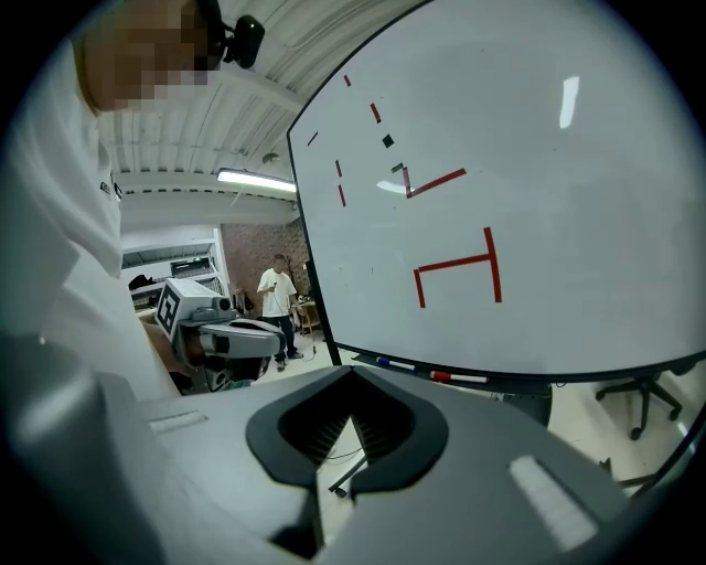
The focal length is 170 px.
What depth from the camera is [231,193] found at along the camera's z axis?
6.843ft

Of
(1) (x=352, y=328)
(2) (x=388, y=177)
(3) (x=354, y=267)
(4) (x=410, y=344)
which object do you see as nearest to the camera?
(2) (x=388, y=177)

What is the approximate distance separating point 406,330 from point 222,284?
2.018 metres

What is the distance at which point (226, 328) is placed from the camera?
169mm

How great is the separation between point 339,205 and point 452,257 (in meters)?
0.314

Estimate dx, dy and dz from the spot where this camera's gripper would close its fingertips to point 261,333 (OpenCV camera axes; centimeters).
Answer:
(-10.0, 0.8, 6.8)

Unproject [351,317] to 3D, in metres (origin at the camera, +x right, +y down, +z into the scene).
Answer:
(-0.009, 0.108, 0.490)

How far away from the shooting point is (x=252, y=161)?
5.430 feet

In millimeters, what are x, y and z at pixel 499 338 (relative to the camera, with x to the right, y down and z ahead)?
(252, 100, 228)

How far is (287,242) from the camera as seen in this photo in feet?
10.801

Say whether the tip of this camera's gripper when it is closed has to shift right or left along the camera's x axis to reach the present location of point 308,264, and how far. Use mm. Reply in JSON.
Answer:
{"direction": "left", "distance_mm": 156}

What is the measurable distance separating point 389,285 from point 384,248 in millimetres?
83

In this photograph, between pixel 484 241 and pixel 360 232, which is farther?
pixel 360 232

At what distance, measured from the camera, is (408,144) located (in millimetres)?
264

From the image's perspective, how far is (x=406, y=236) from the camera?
320 mm

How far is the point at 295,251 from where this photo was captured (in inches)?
126.55

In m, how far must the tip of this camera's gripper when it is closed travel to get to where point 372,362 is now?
0.359

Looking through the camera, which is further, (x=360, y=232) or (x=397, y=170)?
(x=360, y=232)

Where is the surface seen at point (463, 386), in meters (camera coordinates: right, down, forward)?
(0.213, 0.206, 0.257)

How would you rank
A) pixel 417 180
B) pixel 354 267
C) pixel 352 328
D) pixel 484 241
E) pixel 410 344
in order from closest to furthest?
pixel 484 241
pixel 417 180
pixel 410 344
pixel 354 267
pixel 352 328

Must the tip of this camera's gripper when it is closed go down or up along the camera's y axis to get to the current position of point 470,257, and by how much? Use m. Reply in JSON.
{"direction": "up", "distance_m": 0.093}

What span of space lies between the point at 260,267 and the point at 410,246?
4.419 meters

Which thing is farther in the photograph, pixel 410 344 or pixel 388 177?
pixel 410 344

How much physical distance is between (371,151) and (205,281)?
229.3cm

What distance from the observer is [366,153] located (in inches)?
13.06

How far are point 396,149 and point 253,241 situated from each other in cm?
467.2

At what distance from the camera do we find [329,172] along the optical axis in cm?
42.5
